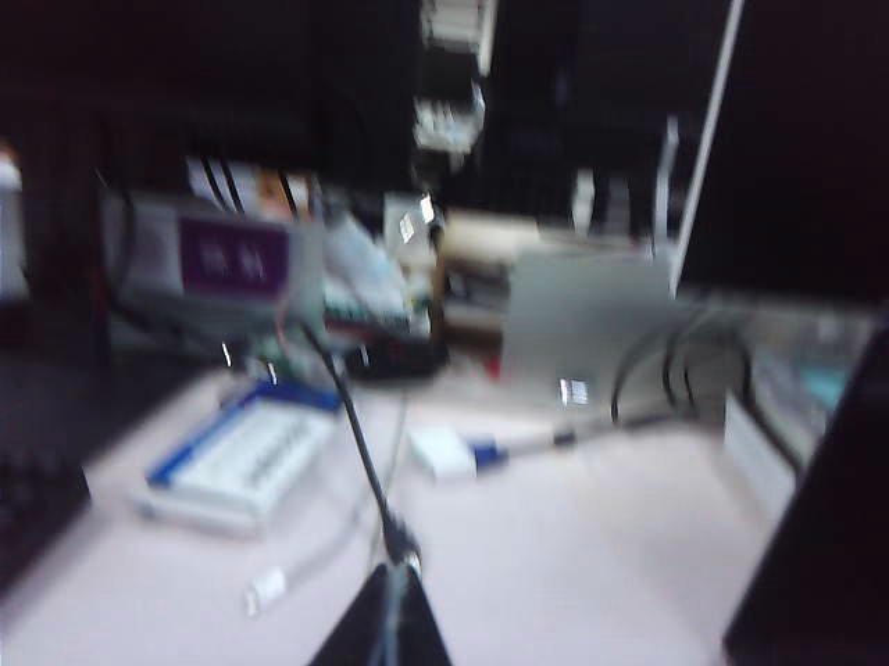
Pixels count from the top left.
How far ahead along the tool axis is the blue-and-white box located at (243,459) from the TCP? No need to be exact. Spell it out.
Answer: three hundred eleven millimetres
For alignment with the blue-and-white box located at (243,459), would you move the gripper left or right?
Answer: left
